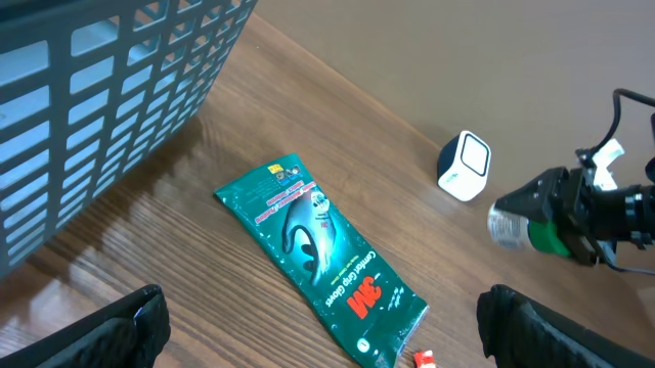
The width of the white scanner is 11.5 cm.
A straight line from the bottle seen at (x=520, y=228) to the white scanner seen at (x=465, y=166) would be 28.8 cm long.
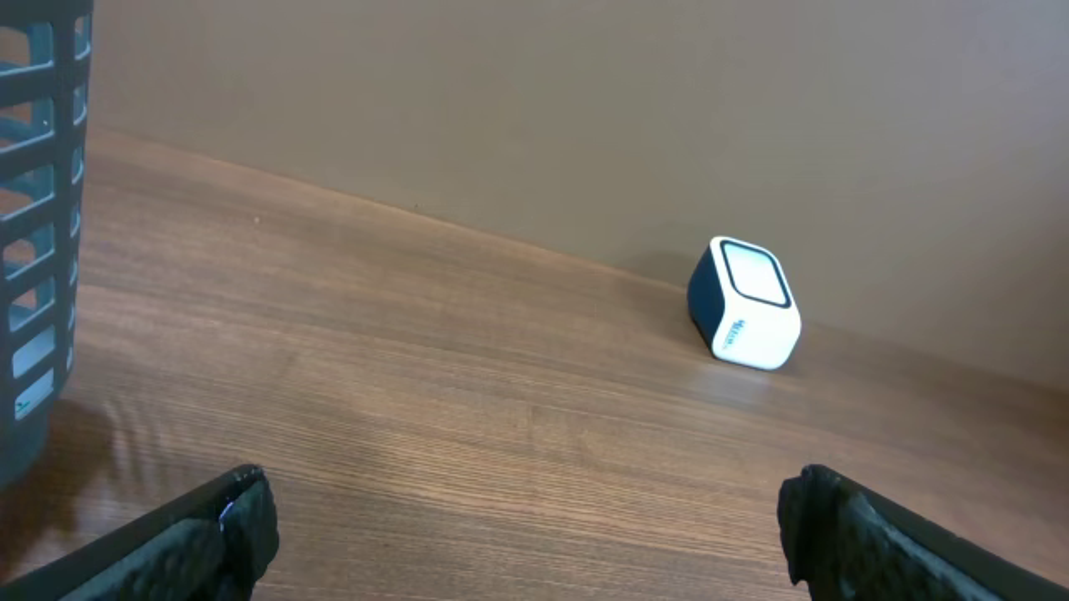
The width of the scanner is 12.1 cm.
